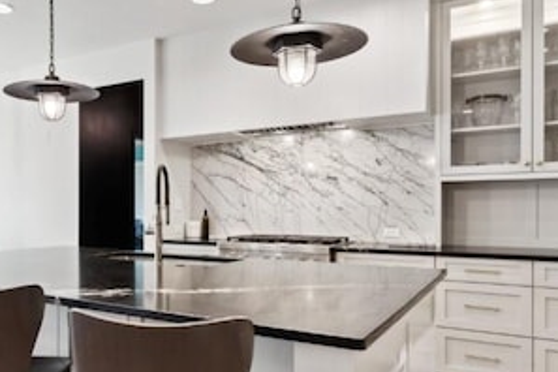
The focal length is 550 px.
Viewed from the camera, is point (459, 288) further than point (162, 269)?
Yes

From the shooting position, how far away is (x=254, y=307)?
1563 millimetres

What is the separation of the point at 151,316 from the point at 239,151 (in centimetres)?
372

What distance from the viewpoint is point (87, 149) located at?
5.31 m

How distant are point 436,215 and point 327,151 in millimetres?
1057

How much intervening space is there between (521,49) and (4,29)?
3883 millimetres

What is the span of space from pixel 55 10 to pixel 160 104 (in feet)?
3.93

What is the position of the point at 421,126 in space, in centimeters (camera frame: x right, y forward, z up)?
(99, 445, 41)

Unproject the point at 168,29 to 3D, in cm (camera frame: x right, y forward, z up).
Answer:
(-97, 479, 132)

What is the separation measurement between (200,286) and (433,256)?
223 centimetres

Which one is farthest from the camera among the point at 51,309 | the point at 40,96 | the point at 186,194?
the point at 186,194

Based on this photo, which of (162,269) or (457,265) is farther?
(457,265)

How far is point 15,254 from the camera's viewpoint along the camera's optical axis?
2.83m

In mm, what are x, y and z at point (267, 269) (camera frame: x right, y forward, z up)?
(-62, 2493, -378)

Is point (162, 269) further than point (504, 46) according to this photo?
No

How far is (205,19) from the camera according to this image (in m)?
4.62

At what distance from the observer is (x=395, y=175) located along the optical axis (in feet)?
14.8

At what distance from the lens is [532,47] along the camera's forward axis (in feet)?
13.0

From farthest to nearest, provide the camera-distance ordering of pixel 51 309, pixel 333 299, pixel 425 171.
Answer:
pixel 425 171
pixel 51 309
pixel 333 299

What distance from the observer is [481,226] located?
431 cm

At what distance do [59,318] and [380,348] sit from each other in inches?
49.6

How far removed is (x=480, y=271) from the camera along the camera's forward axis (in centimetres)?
367

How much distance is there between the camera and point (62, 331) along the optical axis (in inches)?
80.6
